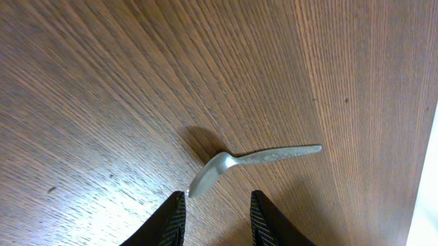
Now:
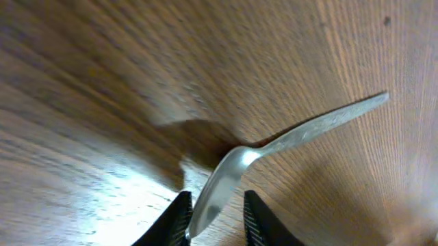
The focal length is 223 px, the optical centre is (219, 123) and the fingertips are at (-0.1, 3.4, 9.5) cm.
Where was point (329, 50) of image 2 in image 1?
[316, 111]
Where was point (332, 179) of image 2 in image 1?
[310, 192]
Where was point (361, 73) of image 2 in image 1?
[332, 126]
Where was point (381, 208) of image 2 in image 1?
[345, 230]
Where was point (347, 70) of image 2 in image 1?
[324, 123]
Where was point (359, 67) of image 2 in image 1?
[331, 122]
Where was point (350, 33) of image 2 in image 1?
[327, 104]
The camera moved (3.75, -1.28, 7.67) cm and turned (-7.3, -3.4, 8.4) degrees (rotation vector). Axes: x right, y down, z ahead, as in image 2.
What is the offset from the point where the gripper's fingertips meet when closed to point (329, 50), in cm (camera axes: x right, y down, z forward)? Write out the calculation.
Same point in image 1: (316, 111)
Lens distortion: small
With the camera's turn undone = (316, 111) rotated by (7.3, 3.4, -8.4) degrees = (329, 66)
Shift in y = 66 − 50 = 16 px
Pixels from centre = 66 − 123 = -57 px
Depth = (focal length × move down − pixels from centre × move ahead) / shift = (223 × (-1.28) − (-57) × 7.67) / 16 = (-285.44 − (-437.19)) / 16 = 151.75 / 16 = 9.5 cm
Right of the camera = (x − centre x) × depth / focal length = (329 − 219) × 9.5 / 223 = 4.7 cm
Down from the camera = (y − centre y) × depth / focal length = (50 − 123) × 9.5 / 223 = -3.1 cm
Offset = (right, down, depth) − fingertips = (4.7, -3.1, 9.5) − (-0.1, 3.4, 9.5) = (4.8, -6.5, 0.0) cm
Would the fingertips close on that exact spot? no
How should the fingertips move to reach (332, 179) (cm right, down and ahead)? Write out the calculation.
Same point in image 1: (310, 192)
Lens distortion: small
With the camera's turn undone = (310, 192) rotated by (7.3, 3.4, -8.4) degrees = (330, 149)
Shift in y = 149 − 179 = -30 px
Pixels from centre = 149 − 123 = 26 px
Depth = (focal length × move down − pixels from centre × move ahead) / shift = (223 × (-1.28) − 26 × 7.67) / (-30) = (-285.44 − 199.42) / (-30) = -484.86 / (-30) = 16.2 cm
Right of the camera = (x − centre x) × depth / focal length = (332 − 219) × 16.2 / 223 = 8.2 cm
Down from the camera = (y − centre y) × depth / focal length = (179 − 123) × 16.2 / 223 = 4.1 cm
Offset = (right, down, depth) − fingertips = (8.2, 4.1, 16.2) − (-0.1, 3.4, 9.5) = (8.3, 0.7, 6.7) cm
Would the fingertips close on that exact spot? no
